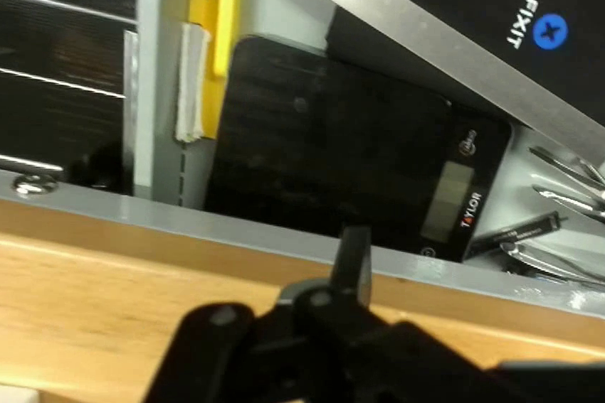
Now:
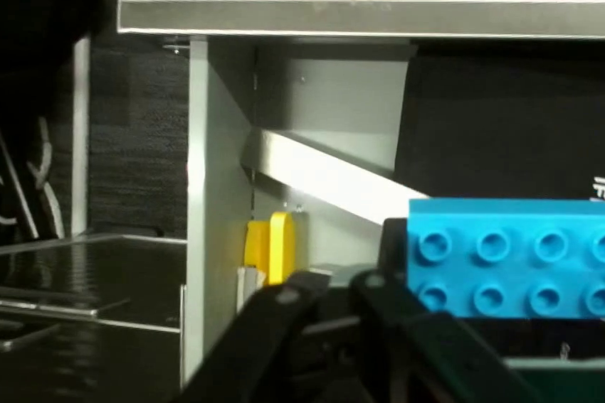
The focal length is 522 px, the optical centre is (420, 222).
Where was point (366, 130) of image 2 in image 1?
out of view
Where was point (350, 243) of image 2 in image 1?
[299, 18]
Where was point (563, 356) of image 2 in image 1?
[471, 141]
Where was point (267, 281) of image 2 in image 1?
[213, 43]
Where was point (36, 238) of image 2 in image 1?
out of view
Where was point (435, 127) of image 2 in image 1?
out of view
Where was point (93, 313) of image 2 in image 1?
out of view
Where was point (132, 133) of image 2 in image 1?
out of view
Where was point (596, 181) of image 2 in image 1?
out of view
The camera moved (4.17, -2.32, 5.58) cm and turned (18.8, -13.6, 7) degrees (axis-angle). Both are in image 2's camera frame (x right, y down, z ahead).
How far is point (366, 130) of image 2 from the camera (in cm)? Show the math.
Match in image 1: out of view, so can't triangulate
Depth ≈ 32.4 cm
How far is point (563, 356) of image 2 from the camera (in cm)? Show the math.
Match in image 1: (471, 141)
Lens distortion: small
Corrected for the turn = (471, 141) rotated by (-18.8, 13.6, -7) degrees = (602, 301)
Parallax in y = 301 − 356 = -55 px
Pixels from centre = 301 − 222 = 79 px
Depth = (focal length × move down − pixels from centre × move ahead) ÷ parallax = (522 × (-2.32) − 79 × 5.58) ÷ (-55) = (-1211.04 − 440.82) ÷ (-55) = -1651.86 ÷ (-55) = 30.0 cm
